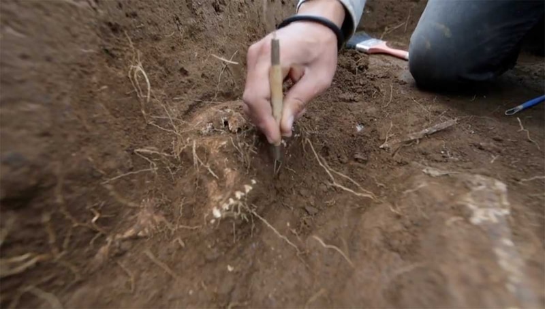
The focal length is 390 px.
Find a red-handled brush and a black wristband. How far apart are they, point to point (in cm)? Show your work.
Red-handled brush: pixel (374, 46), depth ≈ 76.9 cm
Black wristband: pixel (319, 21), depth ≈ 43.1 cm
Offset in the image plane ≈ 16.3 cm
Depth offset = 76.9 - 43.1 = 33.8 cm
Total distance = √(offset in the image plane² + depth offset²) = √(16.3² + 33.8²) = 37.5 cm
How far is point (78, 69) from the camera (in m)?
0.36
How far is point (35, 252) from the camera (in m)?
0.32
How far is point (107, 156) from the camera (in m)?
0.36
